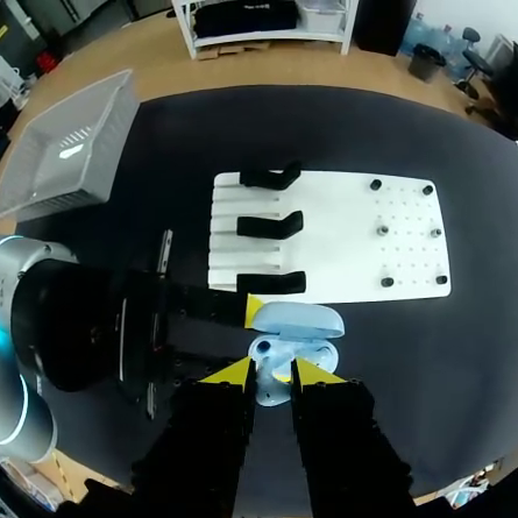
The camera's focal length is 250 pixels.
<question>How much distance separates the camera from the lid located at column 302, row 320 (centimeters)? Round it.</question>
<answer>12 centimeters.</answer>
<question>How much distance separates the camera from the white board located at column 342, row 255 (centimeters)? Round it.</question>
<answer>27 centimeters.</answer>
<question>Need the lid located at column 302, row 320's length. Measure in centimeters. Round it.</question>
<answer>5 centimeters.</answer>
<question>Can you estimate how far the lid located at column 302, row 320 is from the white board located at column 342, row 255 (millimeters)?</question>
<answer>163 millimeters.</answer>
